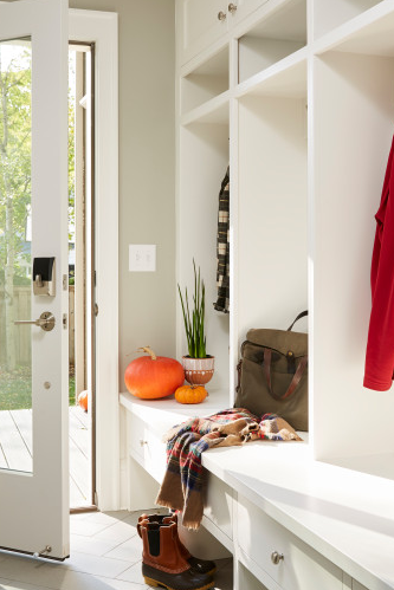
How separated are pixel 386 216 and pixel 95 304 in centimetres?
174

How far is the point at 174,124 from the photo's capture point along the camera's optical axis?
141 inches

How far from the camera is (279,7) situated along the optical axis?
7.95ft

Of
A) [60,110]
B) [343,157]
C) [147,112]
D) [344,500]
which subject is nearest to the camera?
[344,500]

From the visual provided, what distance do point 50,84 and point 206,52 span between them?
28.3 inches

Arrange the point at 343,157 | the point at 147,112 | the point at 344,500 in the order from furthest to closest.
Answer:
the point at 147,112
the point at 343,157
the point at 344,500

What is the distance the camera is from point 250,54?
9.19 feet

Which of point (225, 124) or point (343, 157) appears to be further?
point (225, 124)

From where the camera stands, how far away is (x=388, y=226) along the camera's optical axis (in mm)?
2070

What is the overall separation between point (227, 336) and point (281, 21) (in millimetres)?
1513

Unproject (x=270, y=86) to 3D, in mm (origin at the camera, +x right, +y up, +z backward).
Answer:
(269, 764, -2681)

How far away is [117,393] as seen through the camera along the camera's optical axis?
3.50 meters

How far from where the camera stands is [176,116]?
11.7 ft

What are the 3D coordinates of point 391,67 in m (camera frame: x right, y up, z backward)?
(0.62, 0.72, -2.30)

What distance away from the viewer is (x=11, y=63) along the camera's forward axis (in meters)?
2.91

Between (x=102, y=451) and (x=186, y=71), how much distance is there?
180cm

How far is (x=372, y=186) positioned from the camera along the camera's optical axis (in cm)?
229

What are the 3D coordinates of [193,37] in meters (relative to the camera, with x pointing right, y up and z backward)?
(-0.02, 1.16, -3.30)

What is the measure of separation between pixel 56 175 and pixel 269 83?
0.86 m

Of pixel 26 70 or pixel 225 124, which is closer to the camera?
pixel 26 70

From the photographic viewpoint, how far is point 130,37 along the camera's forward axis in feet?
11.4

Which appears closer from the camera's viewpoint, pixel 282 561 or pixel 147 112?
pixel 282 561

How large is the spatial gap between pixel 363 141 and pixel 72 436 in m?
3.30
